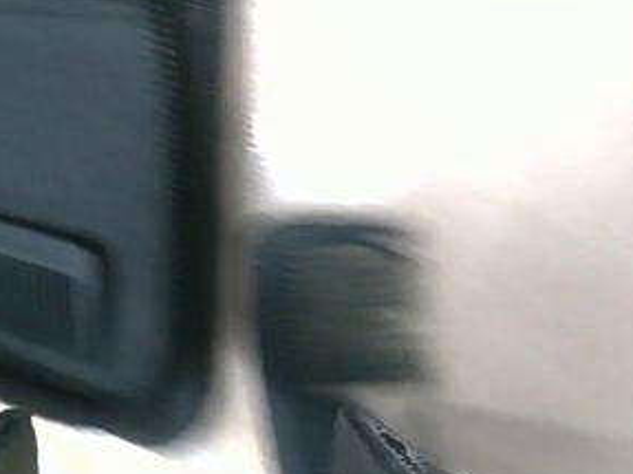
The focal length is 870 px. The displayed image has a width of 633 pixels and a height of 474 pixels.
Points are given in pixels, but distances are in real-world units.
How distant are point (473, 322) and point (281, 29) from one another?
0.058m

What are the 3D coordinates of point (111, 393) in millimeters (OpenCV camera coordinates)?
(-43, 33, 179)

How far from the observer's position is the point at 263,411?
17.1cm

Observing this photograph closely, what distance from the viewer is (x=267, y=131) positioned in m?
0.155

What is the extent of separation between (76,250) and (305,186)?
50mm

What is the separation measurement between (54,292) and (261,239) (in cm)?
5.0

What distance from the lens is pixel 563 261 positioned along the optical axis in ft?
0.460

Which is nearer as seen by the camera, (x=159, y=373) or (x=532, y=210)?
(x=532, y=210)

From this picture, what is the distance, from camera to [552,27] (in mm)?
132

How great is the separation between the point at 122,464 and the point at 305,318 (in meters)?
0.066

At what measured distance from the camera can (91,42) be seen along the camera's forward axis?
155 millimetres

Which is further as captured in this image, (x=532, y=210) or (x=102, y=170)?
(x=102, y=170)

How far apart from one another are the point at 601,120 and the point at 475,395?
50 millimetres

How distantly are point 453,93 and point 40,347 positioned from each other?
0.332 ft

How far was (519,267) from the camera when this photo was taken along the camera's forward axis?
0.470 ft

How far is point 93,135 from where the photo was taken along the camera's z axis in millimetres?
161

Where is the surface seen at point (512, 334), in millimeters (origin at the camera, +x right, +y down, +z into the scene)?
(32, 16, 147)

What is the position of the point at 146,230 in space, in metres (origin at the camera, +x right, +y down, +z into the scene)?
(-0.032, -0.001, 0.163)

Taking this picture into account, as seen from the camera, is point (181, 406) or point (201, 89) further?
point (181, 406)

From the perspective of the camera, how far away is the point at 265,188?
0.158 m

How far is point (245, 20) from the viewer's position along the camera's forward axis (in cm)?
15.1
